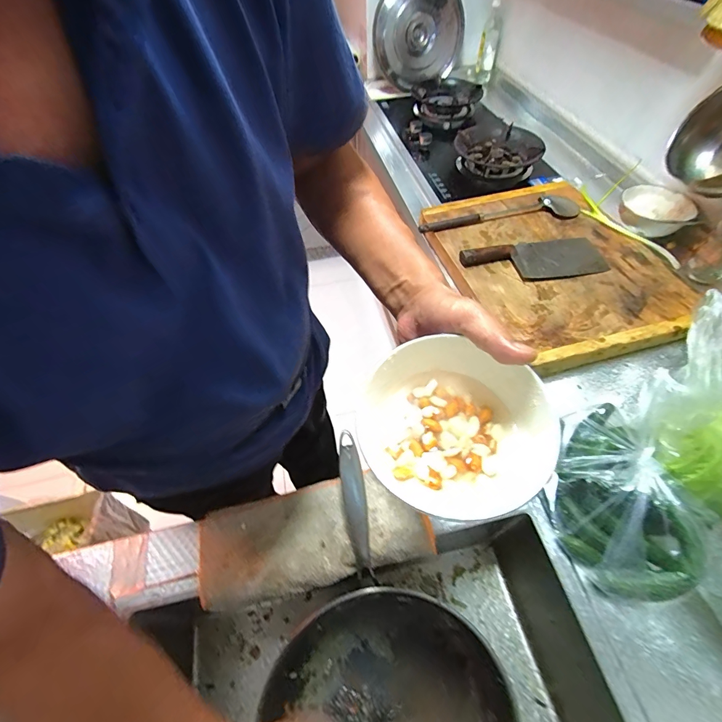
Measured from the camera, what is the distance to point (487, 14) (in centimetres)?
124.0

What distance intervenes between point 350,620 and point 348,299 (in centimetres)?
150.7

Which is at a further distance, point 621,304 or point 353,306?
point 353,306

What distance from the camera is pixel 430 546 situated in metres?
0.488

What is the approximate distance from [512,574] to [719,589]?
26.6cm

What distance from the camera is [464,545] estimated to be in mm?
668

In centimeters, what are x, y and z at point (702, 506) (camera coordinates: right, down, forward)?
(40.0, 17.0, 42.0)

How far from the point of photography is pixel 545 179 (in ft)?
3.203

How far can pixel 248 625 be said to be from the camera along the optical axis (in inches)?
23.60

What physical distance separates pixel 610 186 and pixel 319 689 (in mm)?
1319

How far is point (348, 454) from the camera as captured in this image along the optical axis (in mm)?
472

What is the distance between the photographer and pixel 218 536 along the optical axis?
0.496 metres

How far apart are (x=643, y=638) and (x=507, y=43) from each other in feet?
5.775

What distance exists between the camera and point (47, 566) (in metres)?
0.284

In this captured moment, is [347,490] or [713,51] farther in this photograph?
[713,51]

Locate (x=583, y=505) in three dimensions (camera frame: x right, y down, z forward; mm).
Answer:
(292, 189, 470)

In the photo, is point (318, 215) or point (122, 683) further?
point (318, 215)

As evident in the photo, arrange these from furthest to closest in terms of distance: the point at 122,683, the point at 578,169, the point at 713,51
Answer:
1. the point at 578,169
2. the point at 713,51
3. the point at 122,683

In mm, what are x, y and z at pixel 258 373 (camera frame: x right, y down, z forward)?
(-88, 11, 308)

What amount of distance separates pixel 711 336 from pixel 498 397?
0.269m

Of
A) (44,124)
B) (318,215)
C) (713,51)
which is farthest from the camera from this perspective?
(713,51)

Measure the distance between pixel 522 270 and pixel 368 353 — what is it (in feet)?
3.499

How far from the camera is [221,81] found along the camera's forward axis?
19.5 centimetres
